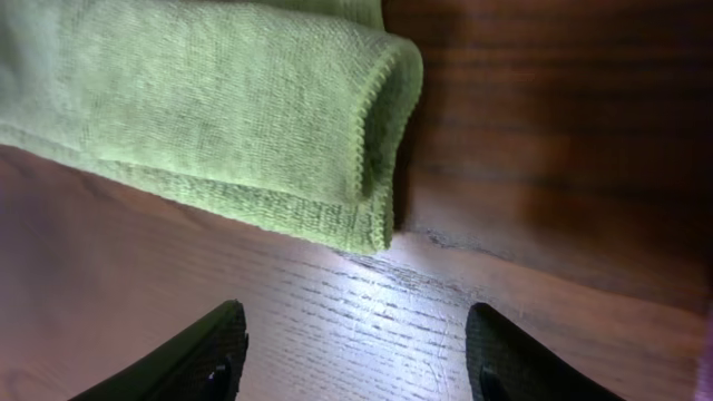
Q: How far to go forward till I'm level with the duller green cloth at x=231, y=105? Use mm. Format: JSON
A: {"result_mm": 59}
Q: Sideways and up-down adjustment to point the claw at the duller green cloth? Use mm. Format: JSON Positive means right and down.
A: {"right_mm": -44, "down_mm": -48}
